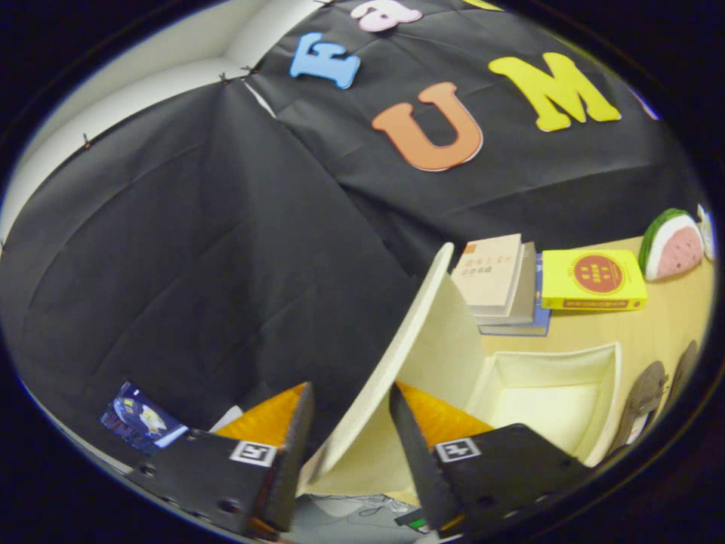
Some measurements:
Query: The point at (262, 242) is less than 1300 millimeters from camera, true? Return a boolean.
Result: true
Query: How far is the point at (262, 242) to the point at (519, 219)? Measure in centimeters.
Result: about 89 centimeters
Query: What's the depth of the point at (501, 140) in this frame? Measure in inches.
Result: about 22 inches
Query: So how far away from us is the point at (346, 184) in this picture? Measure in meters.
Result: about 0.92 meters
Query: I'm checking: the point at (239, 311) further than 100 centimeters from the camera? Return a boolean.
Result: false
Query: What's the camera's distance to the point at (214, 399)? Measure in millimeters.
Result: about 651 millimeters
